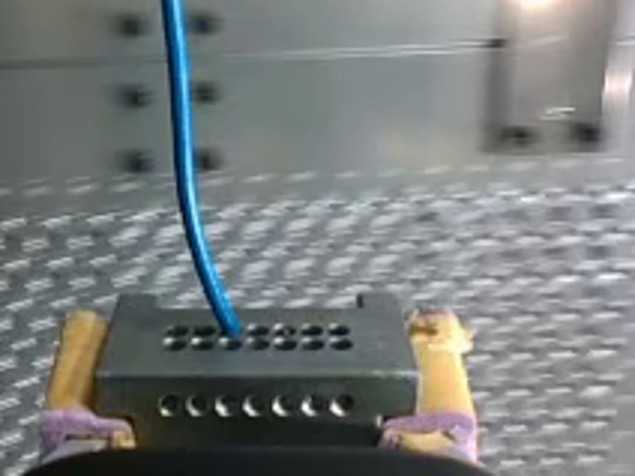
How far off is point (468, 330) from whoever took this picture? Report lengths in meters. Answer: About 0.451 m.
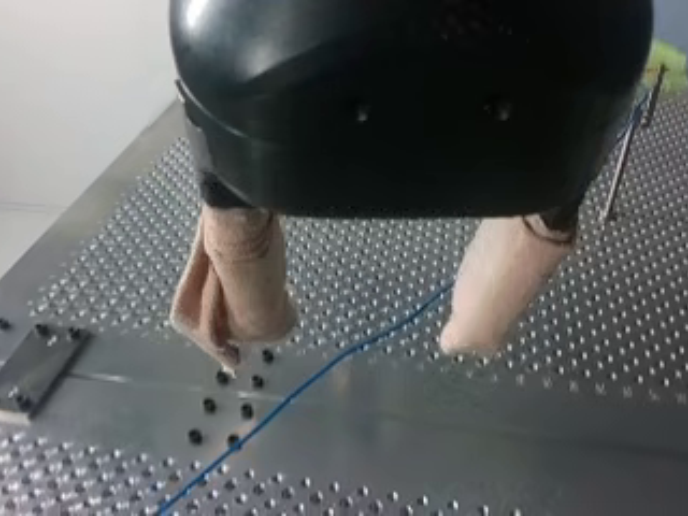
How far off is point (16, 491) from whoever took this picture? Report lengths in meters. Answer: About 0.448 m.
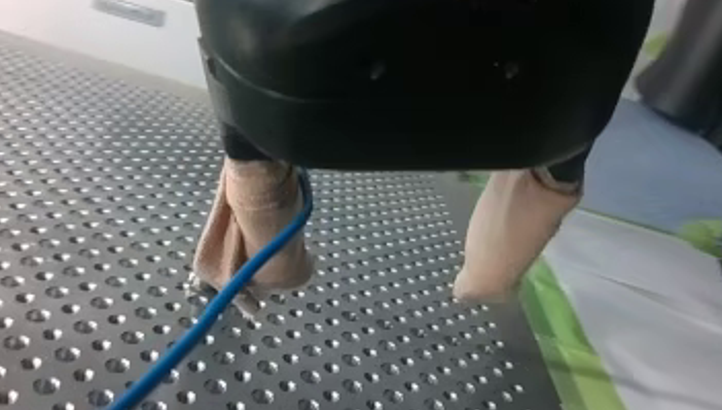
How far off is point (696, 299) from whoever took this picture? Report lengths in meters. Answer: About 0.567 m.
